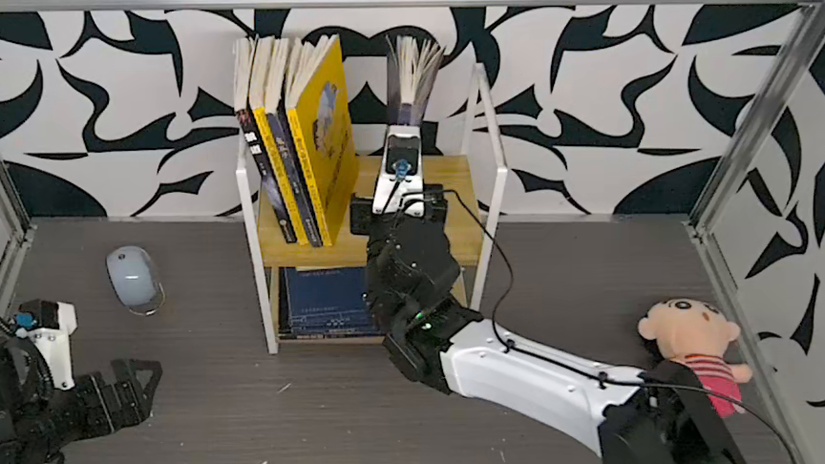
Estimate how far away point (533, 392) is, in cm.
60.4
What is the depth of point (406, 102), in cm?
75.2
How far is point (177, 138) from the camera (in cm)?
116.3
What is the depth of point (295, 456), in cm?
97.0
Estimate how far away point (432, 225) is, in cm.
66.7
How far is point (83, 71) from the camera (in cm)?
106.0
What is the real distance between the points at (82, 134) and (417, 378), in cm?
74.4
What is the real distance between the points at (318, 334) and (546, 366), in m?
0.471
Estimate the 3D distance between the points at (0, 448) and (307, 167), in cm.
43.6
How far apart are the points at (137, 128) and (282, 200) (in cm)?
40.4
